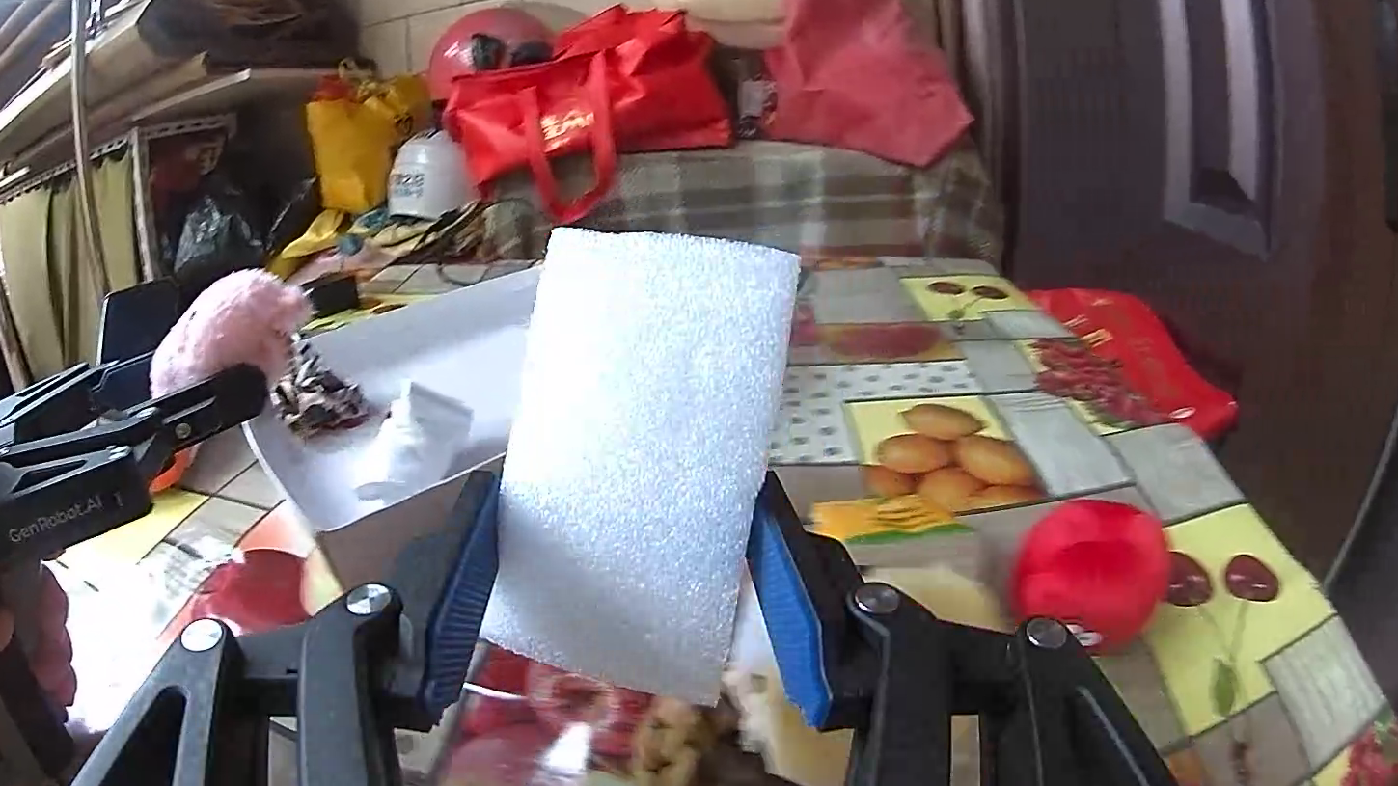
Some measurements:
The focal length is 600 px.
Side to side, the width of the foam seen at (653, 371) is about 5.0 cm.
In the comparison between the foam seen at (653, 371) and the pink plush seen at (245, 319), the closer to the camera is the foam.
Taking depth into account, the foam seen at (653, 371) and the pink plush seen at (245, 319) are 14.9 cm apart.
